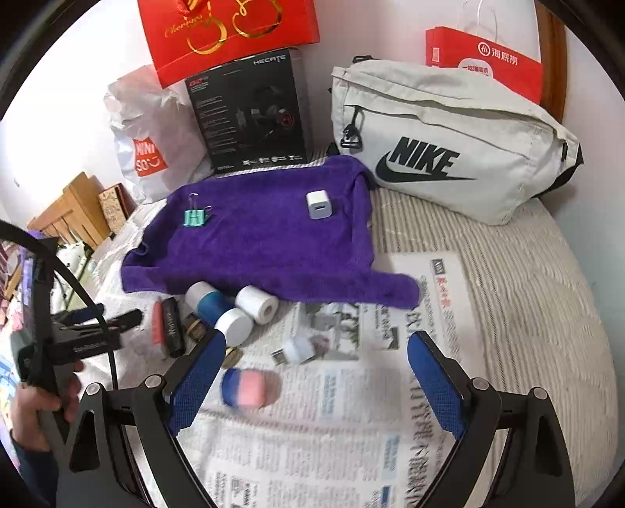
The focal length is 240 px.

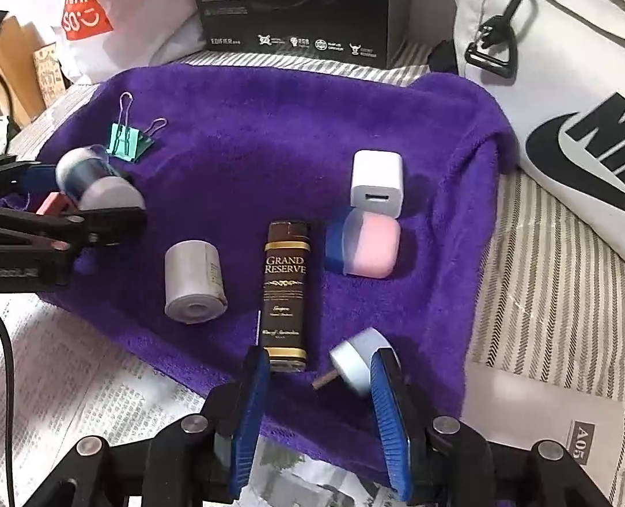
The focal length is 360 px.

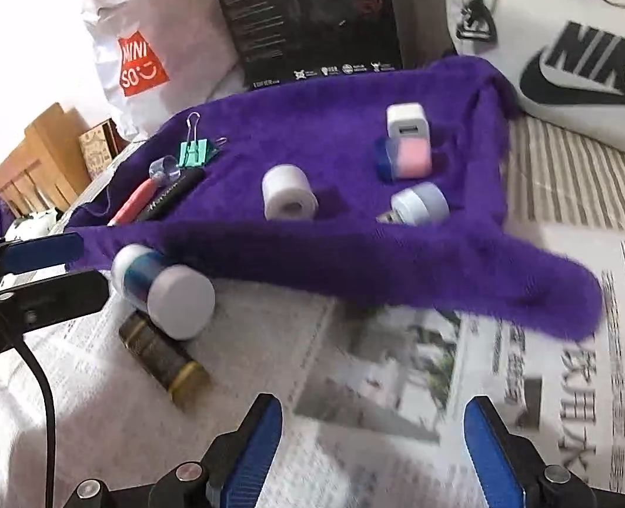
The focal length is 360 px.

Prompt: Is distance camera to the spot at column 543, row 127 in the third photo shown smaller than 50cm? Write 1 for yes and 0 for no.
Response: 1

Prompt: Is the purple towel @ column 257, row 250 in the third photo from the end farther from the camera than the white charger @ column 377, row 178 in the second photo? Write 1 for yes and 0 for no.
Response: 1

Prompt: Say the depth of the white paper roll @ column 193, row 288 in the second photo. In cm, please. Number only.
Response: 15.1

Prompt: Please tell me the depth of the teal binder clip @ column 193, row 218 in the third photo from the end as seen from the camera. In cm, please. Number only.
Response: 34.8

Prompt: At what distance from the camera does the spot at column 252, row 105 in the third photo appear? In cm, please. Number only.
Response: 35.4

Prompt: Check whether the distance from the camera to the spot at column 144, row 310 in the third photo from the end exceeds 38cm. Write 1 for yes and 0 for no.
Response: 0

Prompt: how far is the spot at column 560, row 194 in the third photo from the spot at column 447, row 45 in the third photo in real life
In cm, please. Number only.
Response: 31.5

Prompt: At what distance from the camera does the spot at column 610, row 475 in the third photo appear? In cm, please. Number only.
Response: 7.5

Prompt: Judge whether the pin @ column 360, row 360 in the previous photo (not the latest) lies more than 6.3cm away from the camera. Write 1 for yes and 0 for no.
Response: 1

